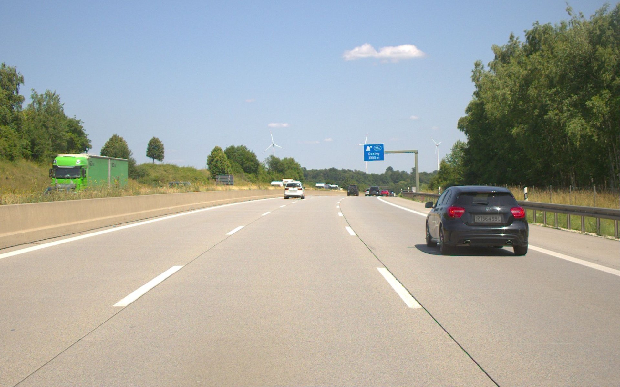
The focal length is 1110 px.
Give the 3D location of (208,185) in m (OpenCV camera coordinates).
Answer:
(-5.72, -0.23, 63.61)

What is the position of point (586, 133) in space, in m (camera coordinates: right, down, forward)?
(17.87, -3.54, 71.00)

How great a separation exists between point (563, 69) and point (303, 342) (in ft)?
221

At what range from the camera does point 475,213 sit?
2113 cm

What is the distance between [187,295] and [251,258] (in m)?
6.95

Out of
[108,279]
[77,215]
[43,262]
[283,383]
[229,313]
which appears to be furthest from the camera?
[77,215]

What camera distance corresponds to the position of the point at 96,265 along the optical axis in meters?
19.1

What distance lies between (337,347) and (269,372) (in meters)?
1.53

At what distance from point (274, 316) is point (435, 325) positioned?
5.96 feet

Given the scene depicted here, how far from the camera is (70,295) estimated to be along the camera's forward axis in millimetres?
14126

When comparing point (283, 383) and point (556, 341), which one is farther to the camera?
point (556, 341)

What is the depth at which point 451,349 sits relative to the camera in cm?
1013

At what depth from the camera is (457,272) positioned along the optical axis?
60.6 feet

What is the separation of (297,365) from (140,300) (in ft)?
16.7

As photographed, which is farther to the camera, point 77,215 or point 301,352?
point 77,215

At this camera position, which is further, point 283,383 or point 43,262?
point 43,262

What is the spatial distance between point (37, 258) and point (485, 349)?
12.5 metres

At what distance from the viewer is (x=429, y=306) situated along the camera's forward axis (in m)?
13.6

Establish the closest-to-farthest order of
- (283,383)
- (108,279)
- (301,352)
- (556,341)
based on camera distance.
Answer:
(283,383)
(301,352)
(556,341)
(108,279)

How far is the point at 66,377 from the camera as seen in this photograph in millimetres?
8473

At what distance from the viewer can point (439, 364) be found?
9.21 m

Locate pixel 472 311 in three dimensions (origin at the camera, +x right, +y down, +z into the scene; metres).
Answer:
(1.93, 1.42, 13.00)

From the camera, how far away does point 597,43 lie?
72729 millimetres
